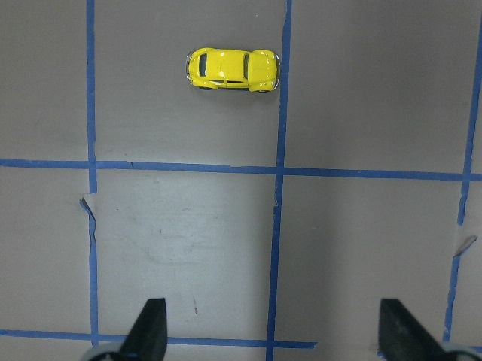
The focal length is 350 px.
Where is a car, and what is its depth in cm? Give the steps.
Position in the image: (213, 68)
Endpoints: (186, 68), (280, 71)
Apparent span = √((280 − 186)² + (71 − 68)²) = 94 px
True span ≈ 11.4 cm
Depth = focal length × true span / apparent span = 350 × 11.4 / 94 = 42.4 cm
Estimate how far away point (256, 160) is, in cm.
45.2
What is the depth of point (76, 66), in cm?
43.8
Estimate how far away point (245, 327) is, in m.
0.48
